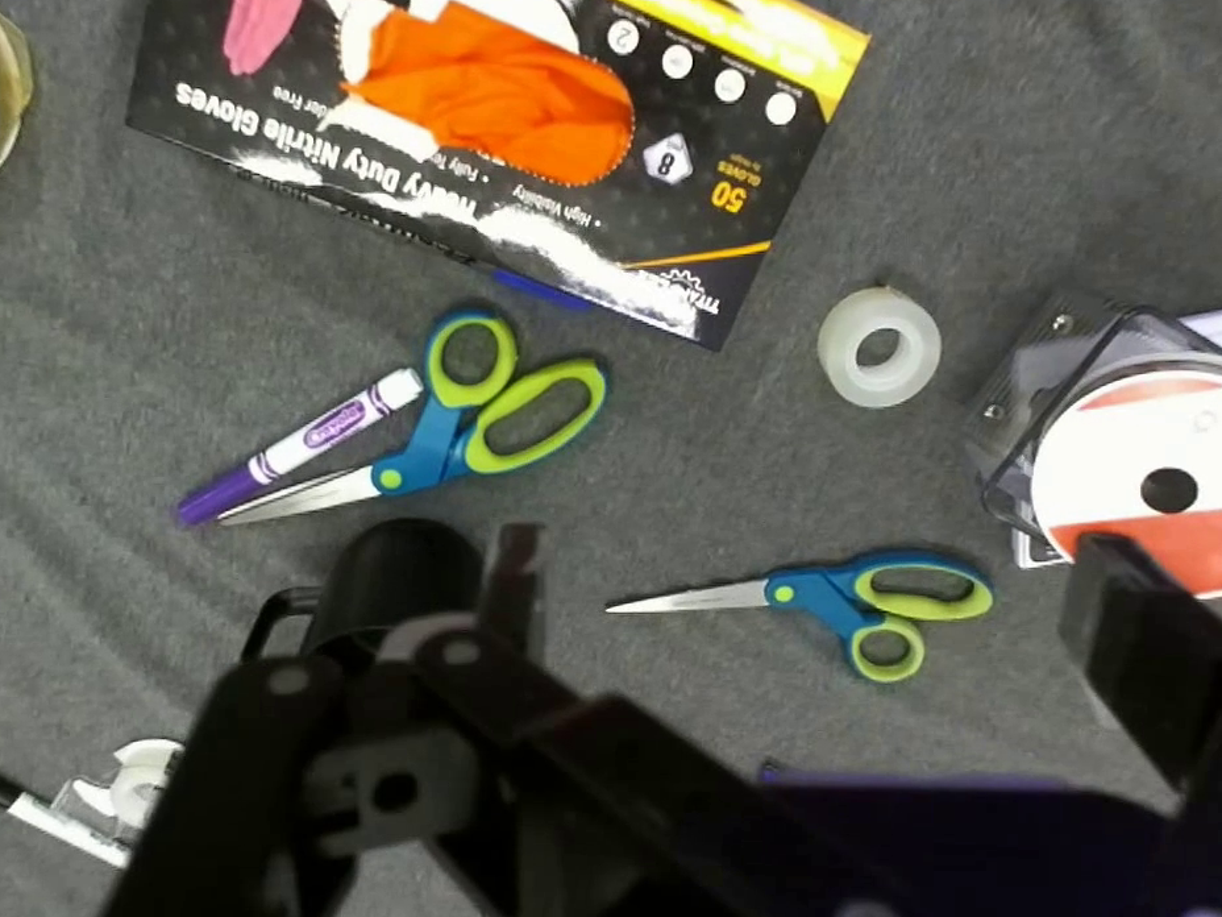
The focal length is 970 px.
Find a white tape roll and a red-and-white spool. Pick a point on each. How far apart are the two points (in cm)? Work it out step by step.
White tape roll: pixel (876, 311), depth: about 45.3 cm
Red-and-white spool: pixel (1180, 463), depth: about 38.2 cm
Offset in the image plane: about 12.5 cm
Depth offset = 45.3 - 38.2 = 7.1 cm
Total distance = sqrt(offset in the image plane^2 + depth offset^2) = sqrt(12.5^2 + 7.1^2) = 14.4 cm
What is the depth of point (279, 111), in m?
0.360
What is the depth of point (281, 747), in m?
0.096
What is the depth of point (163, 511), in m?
0.500
